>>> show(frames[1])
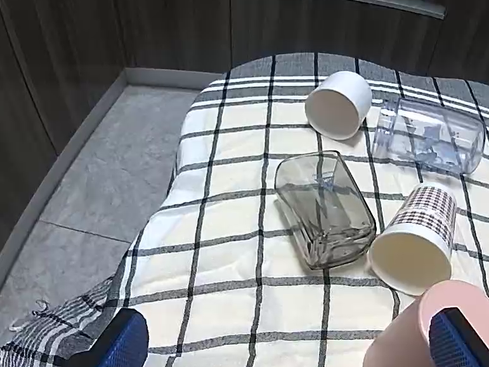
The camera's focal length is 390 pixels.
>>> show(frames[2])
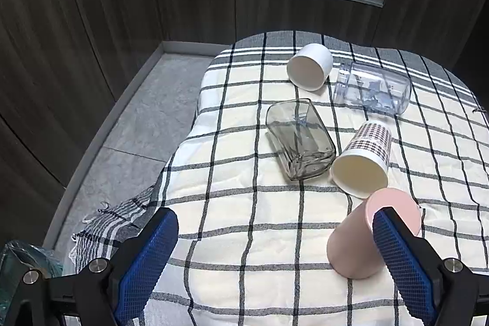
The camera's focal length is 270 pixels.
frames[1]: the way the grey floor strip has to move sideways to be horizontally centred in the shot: right.
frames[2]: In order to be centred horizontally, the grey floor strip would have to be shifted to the right.
